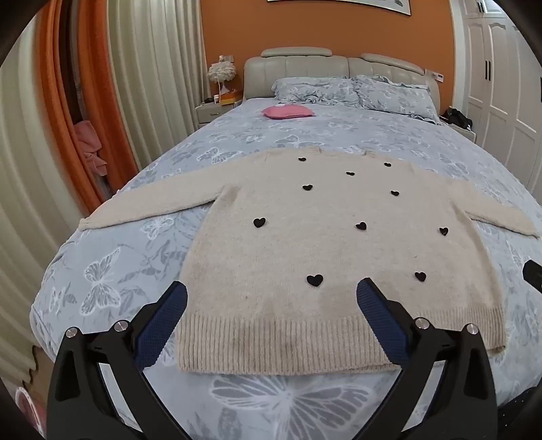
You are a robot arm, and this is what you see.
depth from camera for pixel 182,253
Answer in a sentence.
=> The camera sees pixel 182,253 at a depth of 11.7 inches.
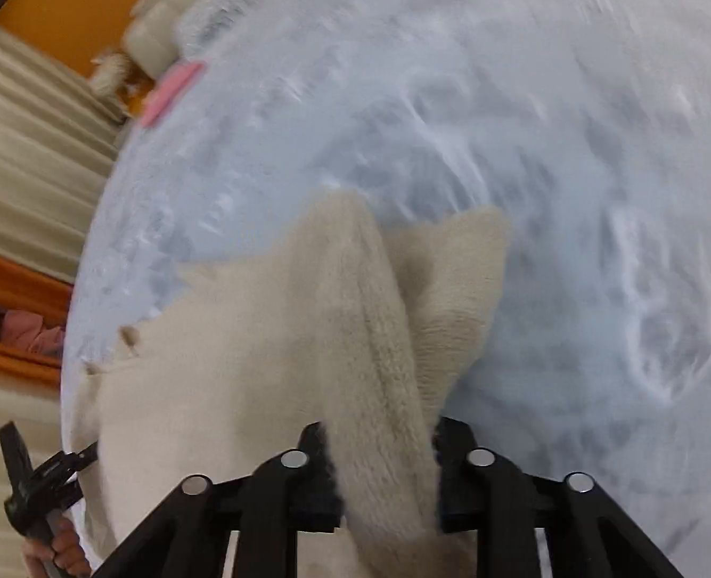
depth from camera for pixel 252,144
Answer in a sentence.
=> The camera sees pixel 252,144 at a depth of 11.5 inches.
